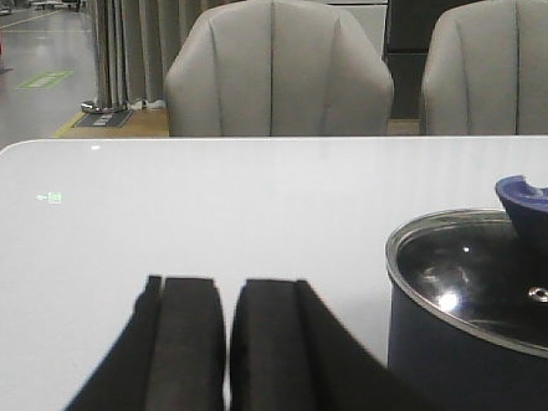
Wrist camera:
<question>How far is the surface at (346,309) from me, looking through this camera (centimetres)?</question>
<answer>Looks like 48.5cm.</answer>
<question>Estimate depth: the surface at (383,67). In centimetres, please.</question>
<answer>That's 124.8cm.</answer>
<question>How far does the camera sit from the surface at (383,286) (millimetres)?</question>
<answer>Somewhere near 521mm.</answer>
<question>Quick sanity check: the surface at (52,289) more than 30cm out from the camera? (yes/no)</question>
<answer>yes</answer>
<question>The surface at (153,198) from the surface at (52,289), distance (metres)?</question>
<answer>About 0.204m, straight-line.</answer>
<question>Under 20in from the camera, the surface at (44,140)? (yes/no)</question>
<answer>no</answer>
